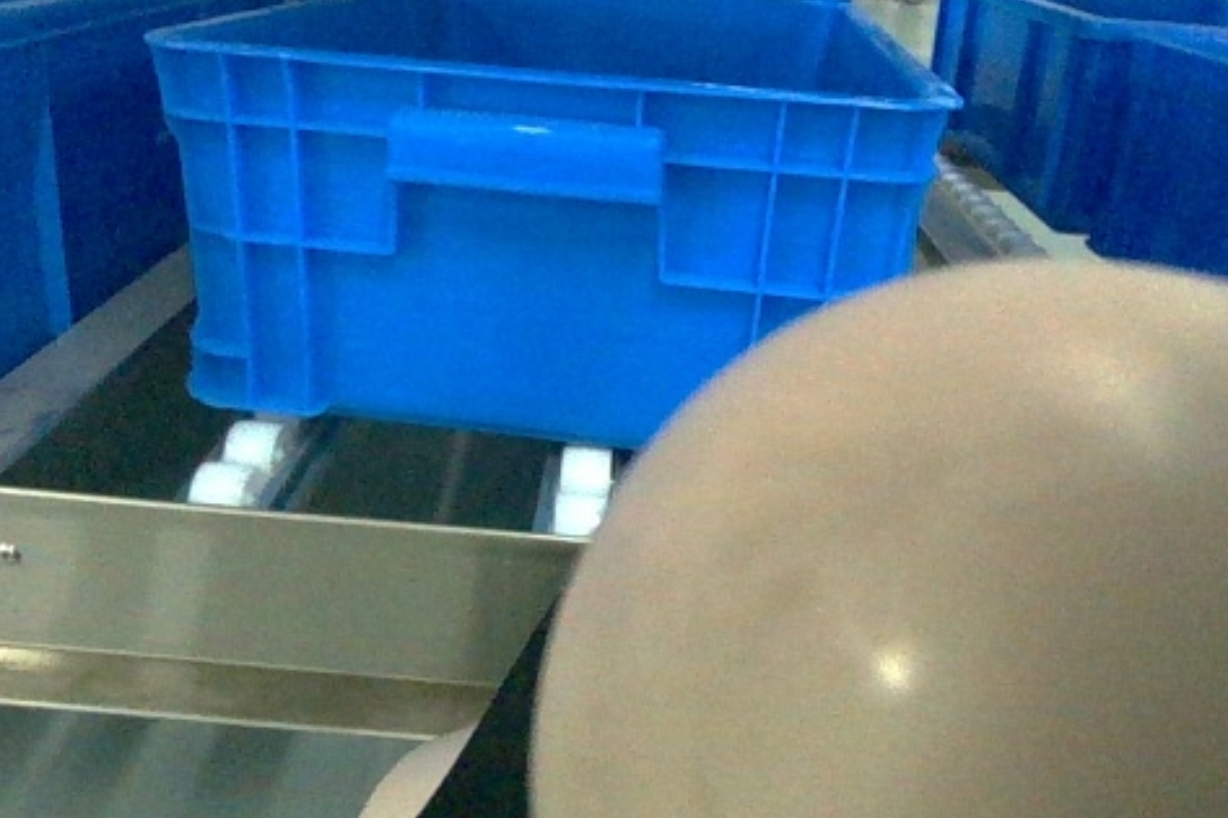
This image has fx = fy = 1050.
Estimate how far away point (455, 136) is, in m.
0.385
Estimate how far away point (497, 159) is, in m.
0.385
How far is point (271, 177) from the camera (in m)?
0.418
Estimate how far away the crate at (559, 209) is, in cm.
41.9
